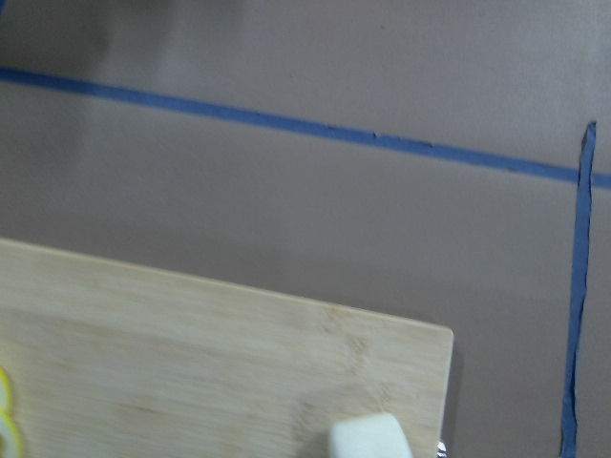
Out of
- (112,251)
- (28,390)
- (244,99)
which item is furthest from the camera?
(244,99)

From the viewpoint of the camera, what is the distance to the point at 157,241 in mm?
268

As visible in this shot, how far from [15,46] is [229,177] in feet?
0.56

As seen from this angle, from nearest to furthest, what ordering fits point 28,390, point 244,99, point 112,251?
1. point 28,390
2. point 112,251
3. point 244,99

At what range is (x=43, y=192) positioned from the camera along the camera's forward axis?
27.2 cm

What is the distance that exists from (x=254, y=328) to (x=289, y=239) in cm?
5.9

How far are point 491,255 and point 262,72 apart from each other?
18.6 cm

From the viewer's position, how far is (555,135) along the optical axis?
28.6 centimetres

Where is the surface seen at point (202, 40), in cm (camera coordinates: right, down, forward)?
(-6.8, -12.7, 29.5)

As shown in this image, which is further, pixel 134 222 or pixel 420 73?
pixel 420 73

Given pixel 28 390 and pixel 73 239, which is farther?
pixel 73 239

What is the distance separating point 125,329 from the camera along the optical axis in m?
0.24

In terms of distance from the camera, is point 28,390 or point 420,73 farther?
point 420,73

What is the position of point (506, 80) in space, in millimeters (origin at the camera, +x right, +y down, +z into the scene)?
(133, -100, 293)

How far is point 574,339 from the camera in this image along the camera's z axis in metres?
0.26

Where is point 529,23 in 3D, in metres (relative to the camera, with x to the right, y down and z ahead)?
(0.153, -0.142, 0.302)

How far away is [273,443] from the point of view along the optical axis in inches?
9.10

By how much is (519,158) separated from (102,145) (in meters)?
0.27

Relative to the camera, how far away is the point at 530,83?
29.3 centimetres

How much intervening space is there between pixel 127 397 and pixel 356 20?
27.2cm

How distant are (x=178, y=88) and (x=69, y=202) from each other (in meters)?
0.10

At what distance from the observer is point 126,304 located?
243 millimetres

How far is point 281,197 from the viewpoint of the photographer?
0.28 m
